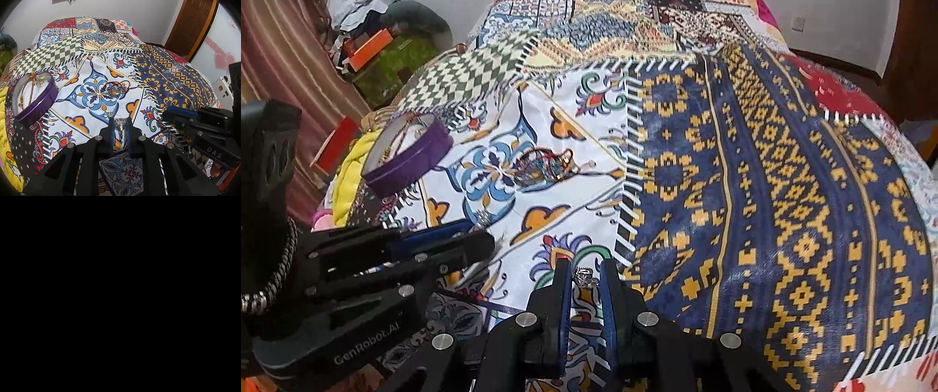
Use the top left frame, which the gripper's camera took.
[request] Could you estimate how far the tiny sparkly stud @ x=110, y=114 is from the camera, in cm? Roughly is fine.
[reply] about 14 centimeters
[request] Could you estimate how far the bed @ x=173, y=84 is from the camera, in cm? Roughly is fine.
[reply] about 18 centimeters
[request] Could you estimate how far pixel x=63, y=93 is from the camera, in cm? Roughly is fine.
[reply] about 14 centimeters
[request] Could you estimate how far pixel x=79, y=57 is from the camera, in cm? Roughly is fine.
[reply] about 18 centimeters
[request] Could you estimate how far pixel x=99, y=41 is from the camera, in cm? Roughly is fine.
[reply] about 24 centimeters
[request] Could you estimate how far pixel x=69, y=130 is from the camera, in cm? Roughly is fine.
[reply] about 11 centimeters
